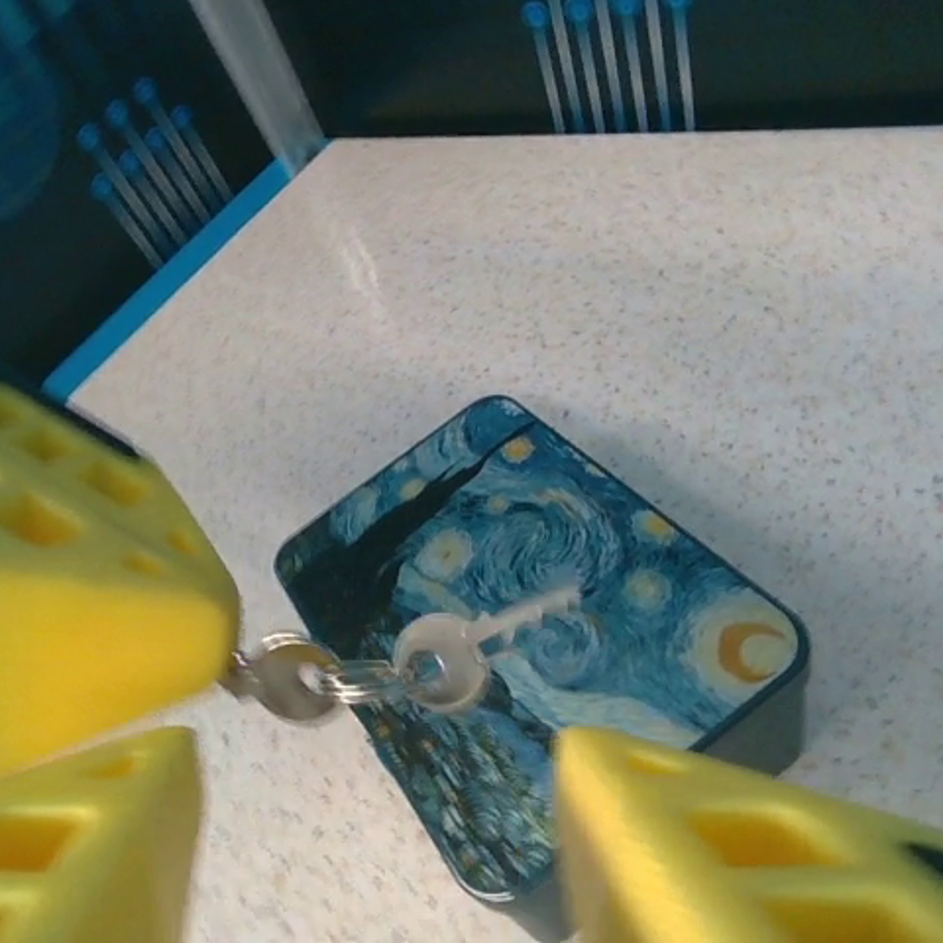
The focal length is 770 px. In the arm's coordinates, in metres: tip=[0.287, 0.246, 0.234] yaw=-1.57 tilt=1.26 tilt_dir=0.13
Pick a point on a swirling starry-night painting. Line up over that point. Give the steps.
Swirling starry-night painting: pixel (492, 515)
Where the gripper would land: below the picture
Gap right in the picture ≈ -0.008 m
Gap up in the picture ≈ 0.161 m
Picture right, in the arm's axes = (cos(yaw), sin(yaw)) = (cos(-1.57), sin(-1.57)) = (0.001, -1.000)
Picture up, in the arm's axes = (-sin(yaw), cos(yaw)) = (1.000, 0.001)
Move = gap right * picture right + gap up * picture up = -0.008 * (0.001, -1.000) + 0.161 * (1.000, 0.001) = (0.161, 0.008) m
Target = tip + move = (0.287, 0.246) + (0.161, 0.008) = (0.448, 0.254) m
Length of the move = sqrt(0.161^2 + 0.008^2) = 0.161 m
Lined up to begin with (within 0.02 m)? 0.161 >= 0.02, so no
